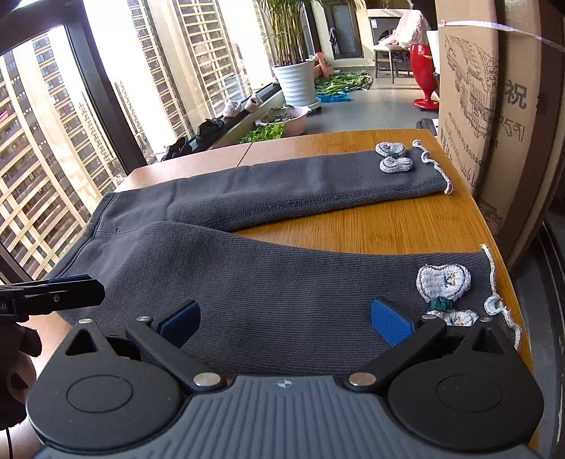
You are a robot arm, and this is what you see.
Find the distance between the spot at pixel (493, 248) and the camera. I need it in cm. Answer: 15.5 centimetres
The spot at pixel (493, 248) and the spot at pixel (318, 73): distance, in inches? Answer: 120.5 inches
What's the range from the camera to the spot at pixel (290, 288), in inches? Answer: 6.7 inches
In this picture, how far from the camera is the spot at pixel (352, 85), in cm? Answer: 224.4 centimetres
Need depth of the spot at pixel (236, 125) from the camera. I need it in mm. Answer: 1431 millimetres
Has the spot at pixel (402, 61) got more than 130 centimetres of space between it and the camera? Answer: yes
